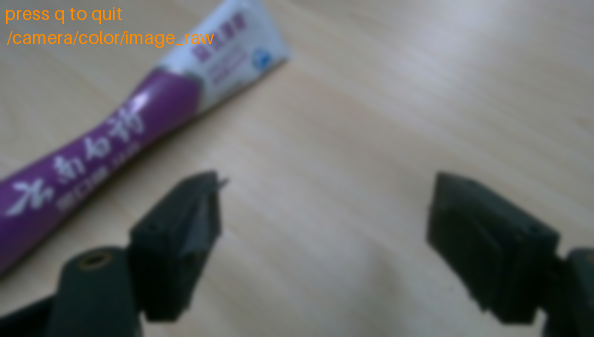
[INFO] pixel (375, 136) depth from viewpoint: 159 mm
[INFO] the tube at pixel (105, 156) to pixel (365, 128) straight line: 120 mm
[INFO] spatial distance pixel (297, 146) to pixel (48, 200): 104 mm
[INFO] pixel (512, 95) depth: 176 mm
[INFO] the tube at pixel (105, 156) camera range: 118 mm
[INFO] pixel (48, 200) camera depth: 109 mm
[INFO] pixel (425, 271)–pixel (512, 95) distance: 122 mm
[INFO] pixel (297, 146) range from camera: 155 mm
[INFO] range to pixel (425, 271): 127 mm
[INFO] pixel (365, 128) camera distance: 162 mm
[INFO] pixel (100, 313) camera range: 48 mm
